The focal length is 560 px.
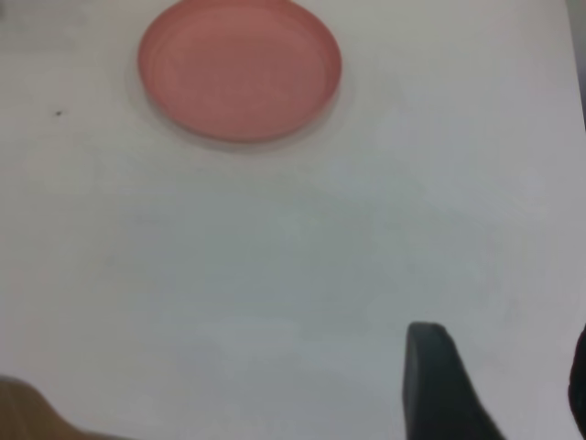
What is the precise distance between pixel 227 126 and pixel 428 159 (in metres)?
0.198

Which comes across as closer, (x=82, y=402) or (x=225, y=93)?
(x=82, y=402)

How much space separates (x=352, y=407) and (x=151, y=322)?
6.64 inches

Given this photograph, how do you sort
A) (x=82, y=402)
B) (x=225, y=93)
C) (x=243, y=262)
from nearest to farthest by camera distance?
(x=82, y=402), (x=243, y=262), (x=225, y=93)

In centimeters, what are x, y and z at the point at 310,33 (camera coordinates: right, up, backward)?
(2.5, 20.7, -60.7)

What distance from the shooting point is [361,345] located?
44.5 centimetres

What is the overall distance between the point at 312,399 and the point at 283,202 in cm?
17.6

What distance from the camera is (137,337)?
0.434m

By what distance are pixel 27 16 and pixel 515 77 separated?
0.528m

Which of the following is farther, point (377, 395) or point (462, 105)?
point (462, 105)

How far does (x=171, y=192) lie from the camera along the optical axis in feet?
1.651

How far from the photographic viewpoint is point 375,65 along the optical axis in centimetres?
60.4

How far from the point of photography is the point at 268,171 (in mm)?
523

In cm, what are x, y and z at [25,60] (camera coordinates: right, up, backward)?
(-26.4, 16.6, -56.6)

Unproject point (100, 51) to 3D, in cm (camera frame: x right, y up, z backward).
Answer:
(-19.4, 17.9, -58.0)

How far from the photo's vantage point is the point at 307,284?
468mm

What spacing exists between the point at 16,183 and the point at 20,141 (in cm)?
4.7

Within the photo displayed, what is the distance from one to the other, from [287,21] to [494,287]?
0.355m

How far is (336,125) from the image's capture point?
0.557 metres

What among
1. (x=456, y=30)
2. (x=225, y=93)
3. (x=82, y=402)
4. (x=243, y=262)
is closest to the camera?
(x=82, y=402)

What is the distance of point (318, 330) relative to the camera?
1.471 ft

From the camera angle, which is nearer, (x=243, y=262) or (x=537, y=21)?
(x=243, y=262)

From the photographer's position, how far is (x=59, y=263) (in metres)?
0.460
